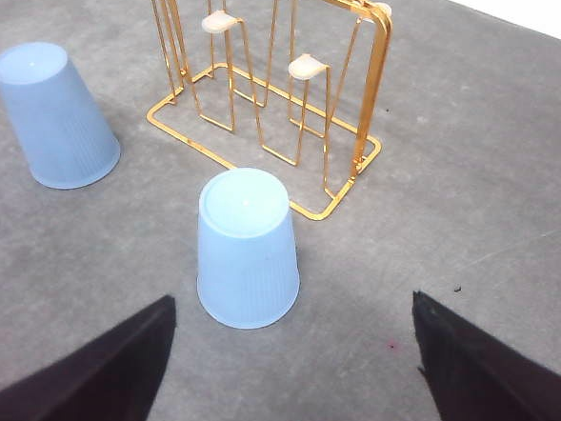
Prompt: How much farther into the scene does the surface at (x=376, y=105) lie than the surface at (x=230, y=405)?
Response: 19.4 cm

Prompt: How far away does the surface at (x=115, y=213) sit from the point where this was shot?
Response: 39.6 cm

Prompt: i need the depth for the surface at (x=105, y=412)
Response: 8.7 cm

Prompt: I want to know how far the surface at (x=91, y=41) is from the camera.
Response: 55.2 cm

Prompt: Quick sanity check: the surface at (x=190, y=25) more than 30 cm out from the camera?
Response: yes

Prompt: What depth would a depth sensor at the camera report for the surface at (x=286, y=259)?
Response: 29.8 cm

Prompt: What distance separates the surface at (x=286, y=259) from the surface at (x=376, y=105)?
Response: 27.4 cm

